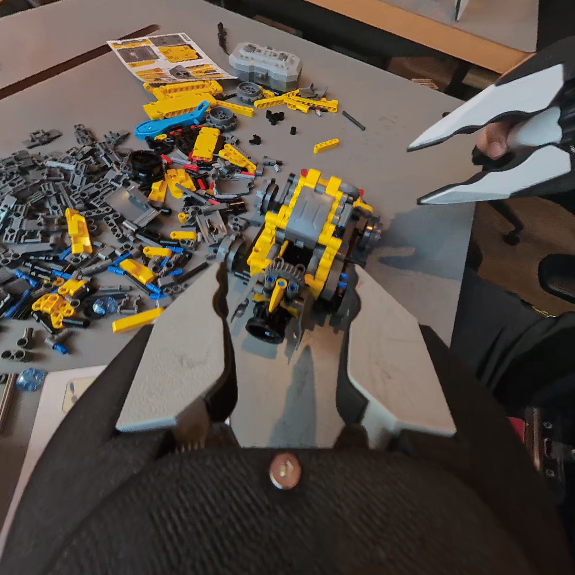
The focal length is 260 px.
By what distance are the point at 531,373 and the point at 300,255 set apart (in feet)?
1.020

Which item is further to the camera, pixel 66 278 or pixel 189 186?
pixel 189 186

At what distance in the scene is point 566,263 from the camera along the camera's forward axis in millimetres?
369

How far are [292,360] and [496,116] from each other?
0.785 feet

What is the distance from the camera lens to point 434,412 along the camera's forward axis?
0.208 feet

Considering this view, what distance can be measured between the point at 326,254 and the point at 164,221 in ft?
0.582

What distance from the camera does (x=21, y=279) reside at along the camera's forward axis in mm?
212

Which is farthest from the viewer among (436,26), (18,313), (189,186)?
(436,26)

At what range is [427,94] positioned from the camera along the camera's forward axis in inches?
18.43

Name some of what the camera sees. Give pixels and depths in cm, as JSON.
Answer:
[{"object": "grey battery box", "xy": [263, 65], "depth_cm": 37.9}, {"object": "grey table", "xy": [414, 167], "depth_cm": 36.4}, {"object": "sticker sheet", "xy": [169, 56], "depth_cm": 41.7}]

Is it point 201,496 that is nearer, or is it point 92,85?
point 201,496

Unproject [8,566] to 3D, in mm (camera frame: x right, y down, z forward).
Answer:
(-45, 45, 42)

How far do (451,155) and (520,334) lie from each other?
0.273m

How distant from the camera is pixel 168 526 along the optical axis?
0.043 m

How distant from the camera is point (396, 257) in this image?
0.929 ft

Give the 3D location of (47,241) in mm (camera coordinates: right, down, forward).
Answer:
(-216, -40, 234)

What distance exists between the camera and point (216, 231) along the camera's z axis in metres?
0.259

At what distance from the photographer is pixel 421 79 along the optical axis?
51.6cm
